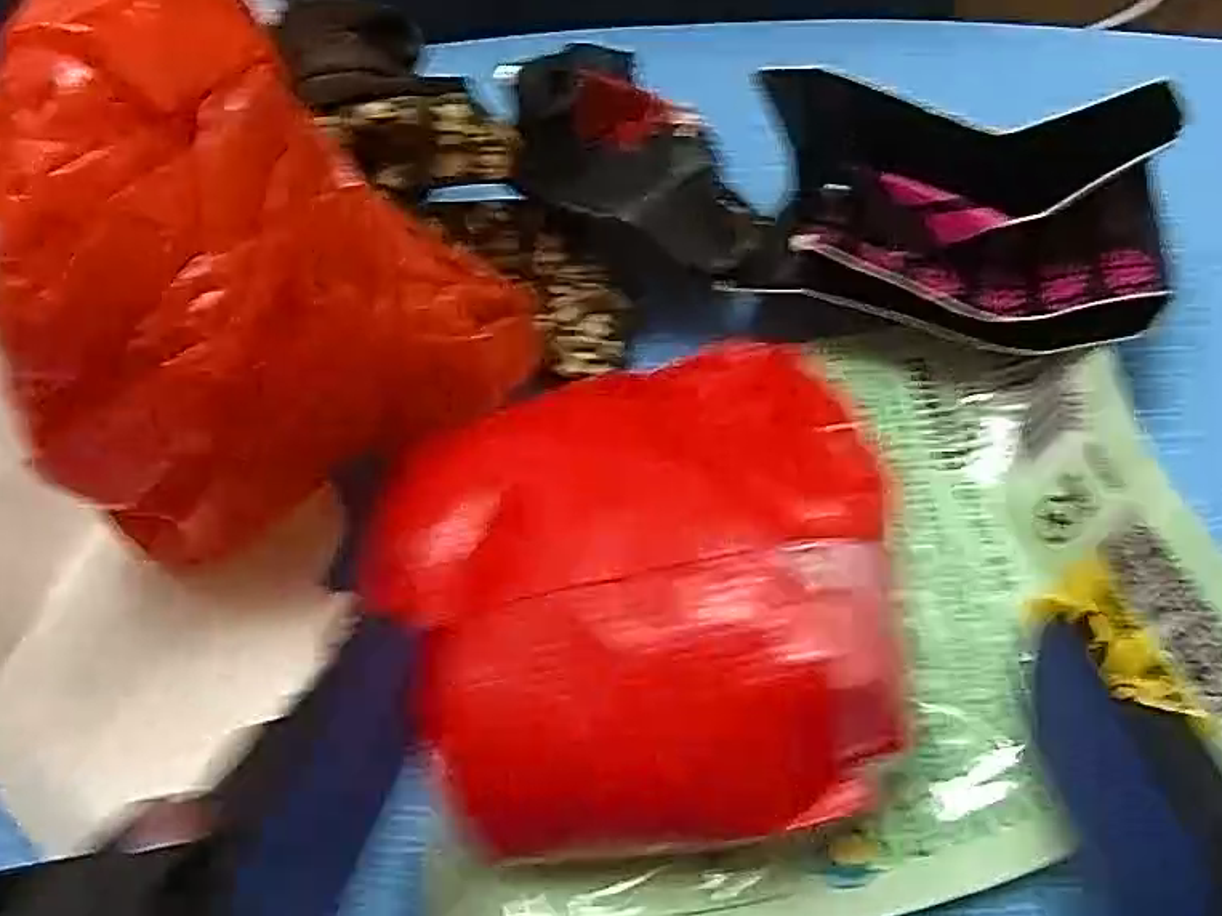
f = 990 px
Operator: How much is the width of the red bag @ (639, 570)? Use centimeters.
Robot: I'd estimate 5.5 centimeters.
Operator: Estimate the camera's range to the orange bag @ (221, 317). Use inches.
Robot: Approximately 4.0 inches.
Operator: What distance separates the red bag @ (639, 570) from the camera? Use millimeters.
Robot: Its depth is about 108 millimeters.
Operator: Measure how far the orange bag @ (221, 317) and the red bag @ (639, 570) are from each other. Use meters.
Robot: Roughly 0.056 meters in a straight line.
